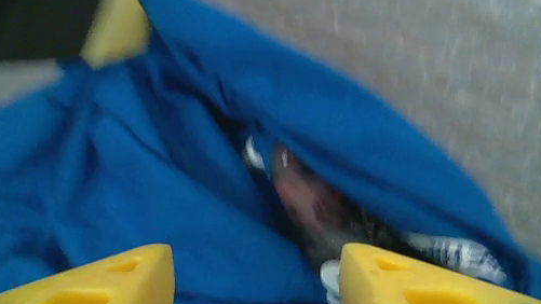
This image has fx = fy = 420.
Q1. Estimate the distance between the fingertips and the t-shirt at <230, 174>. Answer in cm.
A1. Around 12.4 cm, I'd say.

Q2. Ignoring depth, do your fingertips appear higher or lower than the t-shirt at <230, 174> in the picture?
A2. The fingertips are lower in the picture.

